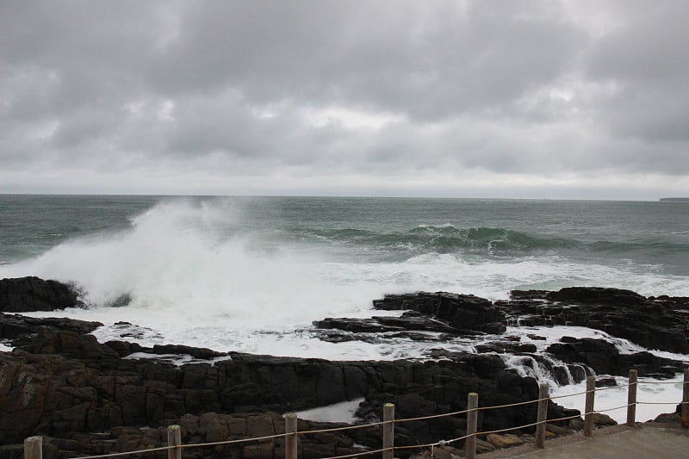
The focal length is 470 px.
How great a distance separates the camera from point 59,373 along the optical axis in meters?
8.46

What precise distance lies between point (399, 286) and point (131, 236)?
1316 cm

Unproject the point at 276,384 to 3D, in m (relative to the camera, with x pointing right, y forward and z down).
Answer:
(-1.37, 9.32, 3.09)

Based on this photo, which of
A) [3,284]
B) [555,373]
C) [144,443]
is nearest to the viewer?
[144,443]

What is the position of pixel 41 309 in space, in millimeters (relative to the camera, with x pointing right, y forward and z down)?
(-10303, 15898, 2726)

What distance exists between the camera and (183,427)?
6.91 meters

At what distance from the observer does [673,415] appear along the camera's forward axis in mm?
7191

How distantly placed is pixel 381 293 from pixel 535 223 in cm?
5059

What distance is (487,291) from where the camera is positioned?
778 inches

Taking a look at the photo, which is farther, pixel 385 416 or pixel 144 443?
pixel 144 443

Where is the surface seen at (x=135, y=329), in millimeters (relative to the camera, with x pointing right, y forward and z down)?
(-5994, 13406, 2867)

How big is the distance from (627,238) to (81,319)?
4371 centimetres

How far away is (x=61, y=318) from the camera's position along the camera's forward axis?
1340 cm

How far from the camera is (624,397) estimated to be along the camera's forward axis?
10.3m

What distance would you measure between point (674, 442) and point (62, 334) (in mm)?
11117

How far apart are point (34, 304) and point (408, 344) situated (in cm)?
1273

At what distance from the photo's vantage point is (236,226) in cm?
4550

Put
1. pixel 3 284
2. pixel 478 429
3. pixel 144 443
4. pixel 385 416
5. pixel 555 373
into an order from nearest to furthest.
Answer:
pixel 385 416, pixel 144 443, pixel 478 429, pixel 555 373, pixel 3 284

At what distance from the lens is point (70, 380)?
8.21 metres

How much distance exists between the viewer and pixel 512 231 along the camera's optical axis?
4472 cm

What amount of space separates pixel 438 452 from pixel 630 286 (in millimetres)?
19628

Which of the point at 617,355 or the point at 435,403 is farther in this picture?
the point at 617,355

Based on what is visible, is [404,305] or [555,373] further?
[404,305]
